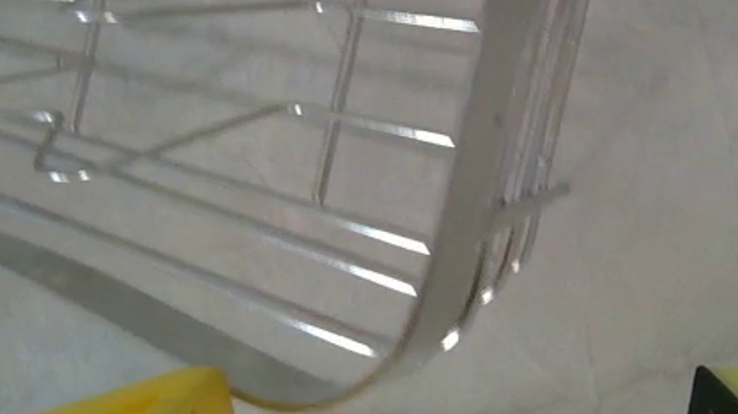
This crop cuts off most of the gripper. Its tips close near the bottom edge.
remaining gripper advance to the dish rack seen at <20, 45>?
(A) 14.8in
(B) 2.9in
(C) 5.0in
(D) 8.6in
(D) 8.6in
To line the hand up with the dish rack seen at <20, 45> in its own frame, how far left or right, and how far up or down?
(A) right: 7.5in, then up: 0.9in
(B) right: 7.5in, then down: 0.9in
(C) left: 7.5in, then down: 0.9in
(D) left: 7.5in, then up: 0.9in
(C) left: 7.5in, then down: 0.9in
